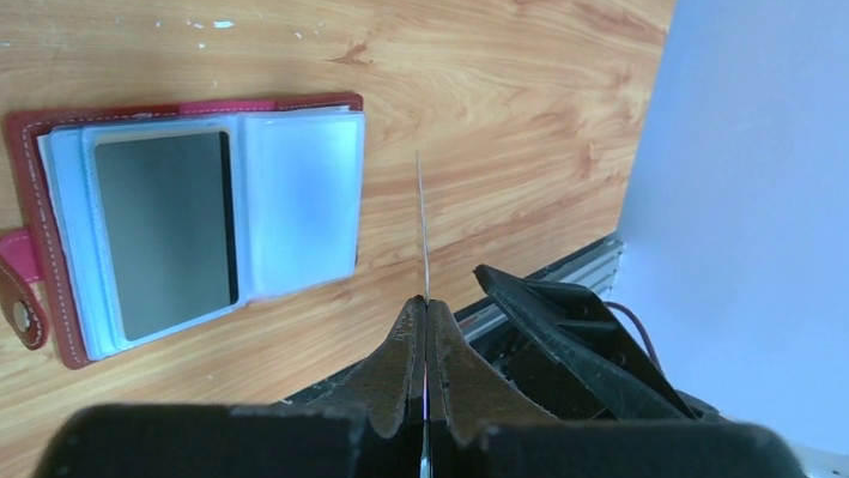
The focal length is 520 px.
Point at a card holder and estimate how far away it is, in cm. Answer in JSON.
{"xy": [194, 203], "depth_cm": 22.1}
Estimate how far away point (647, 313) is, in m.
0.762
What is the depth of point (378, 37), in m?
0.282
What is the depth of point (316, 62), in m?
0.257
